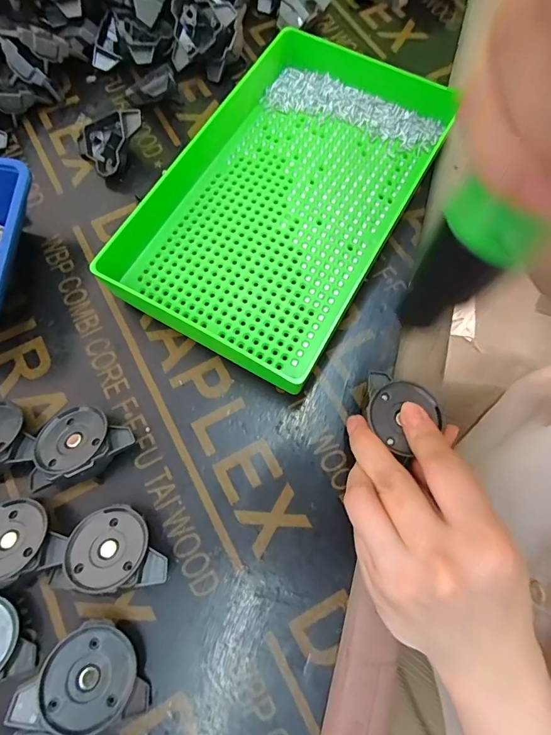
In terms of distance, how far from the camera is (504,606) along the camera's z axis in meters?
0.173

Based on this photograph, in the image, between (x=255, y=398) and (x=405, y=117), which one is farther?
(x=405, y=117)

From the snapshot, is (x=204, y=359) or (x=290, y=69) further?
(x=290, y=69)

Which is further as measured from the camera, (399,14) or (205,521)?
(399,14)

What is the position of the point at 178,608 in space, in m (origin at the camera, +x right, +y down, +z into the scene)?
(-0.053, 0.132, 0.222)

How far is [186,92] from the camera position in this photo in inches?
13.50

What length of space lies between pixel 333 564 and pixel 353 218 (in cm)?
22.4

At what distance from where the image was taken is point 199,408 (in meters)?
0.257

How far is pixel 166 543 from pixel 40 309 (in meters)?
0.178

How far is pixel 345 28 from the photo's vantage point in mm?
369

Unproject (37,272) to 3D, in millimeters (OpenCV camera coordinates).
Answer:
(-168, -67, 288)

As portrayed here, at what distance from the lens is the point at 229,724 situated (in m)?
0.205

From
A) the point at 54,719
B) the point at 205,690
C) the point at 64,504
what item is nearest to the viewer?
the point at 54,719

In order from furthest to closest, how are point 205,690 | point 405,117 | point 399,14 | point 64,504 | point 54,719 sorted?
1. point 399,14
2. point 405,117
3. point 64,504
4. point 205,690
5. point 54,719

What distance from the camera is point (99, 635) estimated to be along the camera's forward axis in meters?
0.206

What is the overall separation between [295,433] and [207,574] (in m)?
0.094

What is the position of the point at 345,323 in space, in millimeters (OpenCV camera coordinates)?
(47, -30, 274)

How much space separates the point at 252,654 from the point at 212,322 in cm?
18.9

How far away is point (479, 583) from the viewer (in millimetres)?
162

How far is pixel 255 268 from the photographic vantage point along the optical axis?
10.76 inches

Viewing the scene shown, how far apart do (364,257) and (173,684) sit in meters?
0.274

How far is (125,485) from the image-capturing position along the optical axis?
243 mm

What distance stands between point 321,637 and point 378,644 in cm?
3.0
